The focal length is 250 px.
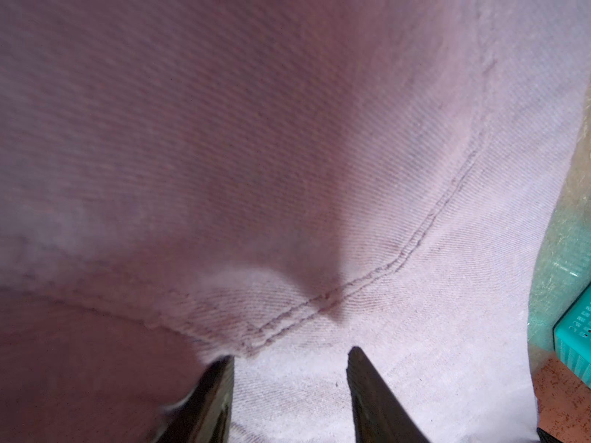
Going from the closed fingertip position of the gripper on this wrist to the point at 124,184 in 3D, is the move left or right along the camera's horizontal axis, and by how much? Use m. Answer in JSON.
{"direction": "left", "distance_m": 0.039}

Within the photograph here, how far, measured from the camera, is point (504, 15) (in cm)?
7.6

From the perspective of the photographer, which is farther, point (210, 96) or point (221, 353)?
point (221, 353)

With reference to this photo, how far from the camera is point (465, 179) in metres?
0.099

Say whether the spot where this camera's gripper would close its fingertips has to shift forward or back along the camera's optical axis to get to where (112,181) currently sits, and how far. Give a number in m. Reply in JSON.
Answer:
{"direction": "back", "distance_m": 0.035}

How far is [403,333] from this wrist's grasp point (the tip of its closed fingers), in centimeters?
7.7

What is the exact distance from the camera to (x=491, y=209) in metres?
0.116

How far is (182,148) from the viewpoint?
0.206 feet

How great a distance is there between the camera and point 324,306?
0.353 ft

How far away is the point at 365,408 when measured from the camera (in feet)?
0.245

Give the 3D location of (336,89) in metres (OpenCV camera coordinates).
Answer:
(0.012, -0.036, 0.073)

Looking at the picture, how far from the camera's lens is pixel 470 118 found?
86 mm

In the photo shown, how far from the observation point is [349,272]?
10.6cm

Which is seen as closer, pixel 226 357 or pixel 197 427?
pixel 197 427

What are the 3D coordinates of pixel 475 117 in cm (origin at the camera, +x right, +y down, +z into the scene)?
(6.2, -3.4, 8.7)

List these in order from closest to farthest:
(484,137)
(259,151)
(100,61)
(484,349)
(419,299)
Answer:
(100,61), (259,151), (484,137), (419,299), (484,349)

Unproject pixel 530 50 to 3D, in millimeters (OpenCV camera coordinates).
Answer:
(80, -55, 86)

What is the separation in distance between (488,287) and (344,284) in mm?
106

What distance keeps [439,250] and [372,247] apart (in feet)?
0.118

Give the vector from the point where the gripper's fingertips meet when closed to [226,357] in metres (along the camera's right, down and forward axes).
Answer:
(-0.022, -0.006, -0.007)

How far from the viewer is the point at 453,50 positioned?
75 mm

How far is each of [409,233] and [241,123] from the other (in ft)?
0.261

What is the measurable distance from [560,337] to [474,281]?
20.09 inches

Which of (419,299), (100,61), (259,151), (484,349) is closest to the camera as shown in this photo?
(100,61)

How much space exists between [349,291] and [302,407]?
72 millimetres

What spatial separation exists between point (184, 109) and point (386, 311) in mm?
118

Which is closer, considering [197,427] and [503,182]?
[197,427]
